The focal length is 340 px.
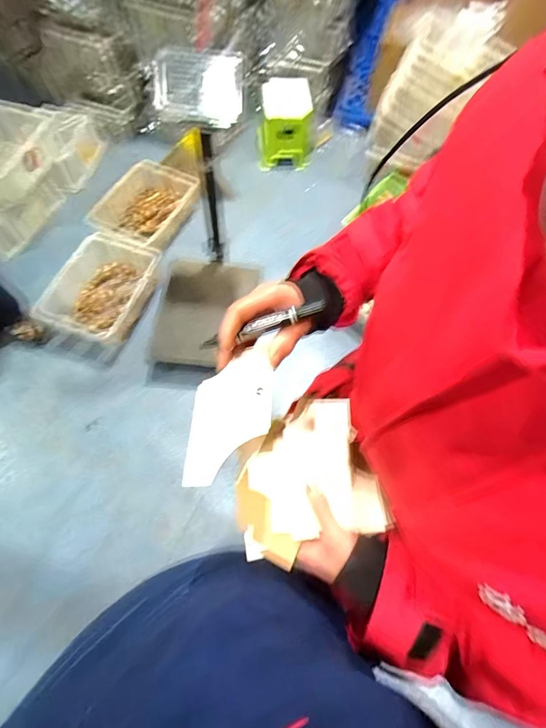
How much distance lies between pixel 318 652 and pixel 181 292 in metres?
1.322

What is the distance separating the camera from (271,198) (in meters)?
1.771

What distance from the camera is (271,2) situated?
1691 millimetres

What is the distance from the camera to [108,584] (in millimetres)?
1160

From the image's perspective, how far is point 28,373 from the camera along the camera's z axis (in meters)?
1.419

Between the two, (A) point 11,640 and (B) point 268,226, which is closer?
(A) point 11,640

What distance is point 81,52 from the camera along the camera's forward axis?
5.663ft

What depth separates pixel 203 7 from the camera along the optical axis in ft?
4.719

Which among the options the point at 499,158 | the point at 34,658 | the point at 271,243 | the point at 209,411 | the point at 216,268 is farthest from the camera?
the point at 271,243

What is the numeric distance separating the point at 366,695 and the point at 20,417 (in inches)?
61.90

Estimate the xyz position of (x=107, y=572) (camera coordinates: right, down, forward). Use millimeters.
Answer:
(-577, 726, 1179)

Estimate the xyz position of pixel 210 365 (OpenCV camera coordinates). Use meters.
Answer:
(-0.258, 0.006, 1.393)

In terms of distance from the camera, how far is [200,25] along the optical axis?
56.38 inches

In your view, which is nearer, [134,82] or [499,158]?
[499,158]

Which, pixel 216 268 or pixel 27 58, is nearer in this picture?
pixel 216 268

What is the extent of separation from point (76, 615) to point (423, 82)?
8.396 feet

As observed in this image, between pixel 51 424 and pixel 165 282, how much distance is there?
80.3 cm

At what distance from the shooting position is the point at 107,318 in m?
1.529

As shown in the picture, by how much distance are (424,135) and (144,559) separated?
86.69 inches

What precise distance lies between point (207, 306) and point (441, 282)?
129.6cm

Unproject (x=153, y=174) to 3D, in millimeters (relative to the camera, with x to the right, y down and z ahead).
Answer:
(-629, -1003, 1785)

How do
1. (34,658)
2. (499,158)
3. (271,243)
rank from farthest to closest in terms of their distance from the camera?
1. (271,243)
2. (34,658)
3. (499,158)

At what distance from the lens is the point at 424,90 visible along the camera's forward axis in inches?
62.36
